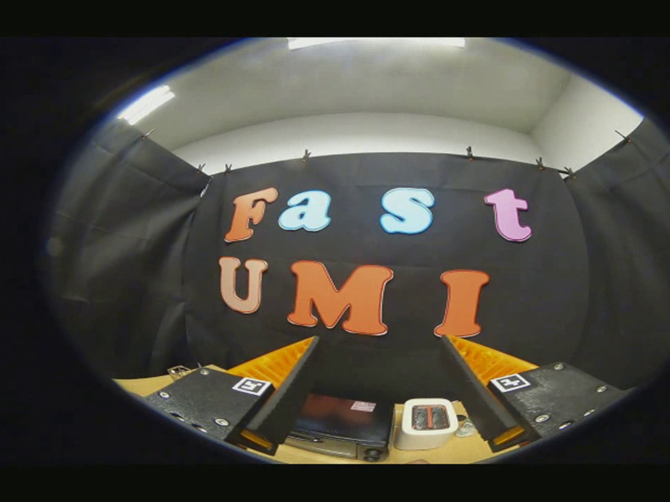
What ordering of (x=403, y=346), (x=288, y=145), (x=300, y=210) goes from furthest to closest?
1. (x=288, y=145)
2. (x=300, y=210)
3. (x=403, y=346)

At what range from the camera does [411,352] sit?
0.69 metres

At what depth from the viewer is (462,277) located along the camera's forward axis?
720 mm

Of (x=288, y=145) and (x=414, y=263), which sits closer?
(x=414, y=263)

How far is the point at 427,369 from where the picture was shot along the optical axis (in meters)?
0.65

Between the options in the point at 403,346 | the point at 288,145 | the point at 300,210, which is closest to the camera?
the point at 403,346

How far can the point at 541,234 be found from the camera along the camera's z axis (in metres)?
0.66

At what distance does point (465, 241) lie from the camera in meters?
0.76

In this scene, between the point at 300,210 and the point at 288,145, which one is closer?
the point at 300,210

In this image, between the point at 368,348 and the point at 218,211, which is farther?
the point at 218,211

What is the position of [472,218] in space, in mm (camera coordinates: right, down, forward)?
(535, -155, 775)

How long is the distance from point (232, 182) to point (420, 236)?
1144 mm

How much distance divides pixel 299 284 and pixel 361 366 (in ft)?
1.40

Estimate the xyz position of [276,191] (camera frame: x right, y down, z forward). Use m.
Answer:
(-0.311, -0.345, 1.109)

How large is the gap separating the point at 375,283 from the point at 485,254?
1.434 ft

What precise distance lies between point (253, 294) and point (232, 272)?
0.19m

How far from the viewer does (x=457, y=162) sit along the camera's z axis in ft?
2.90

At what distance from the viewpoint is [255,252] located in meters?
1.02

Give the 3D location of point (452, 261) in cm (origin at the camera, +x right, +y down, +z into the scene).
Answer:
(42.2, 4.0, 74.8)

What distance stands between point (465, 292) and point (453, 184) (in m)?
0.53

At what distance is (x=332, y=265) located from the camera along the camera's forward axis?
0.88 metres

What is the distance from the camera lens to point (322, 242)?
0.93 metres

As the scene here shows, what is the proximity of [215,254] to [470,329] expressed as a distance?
1.27 m
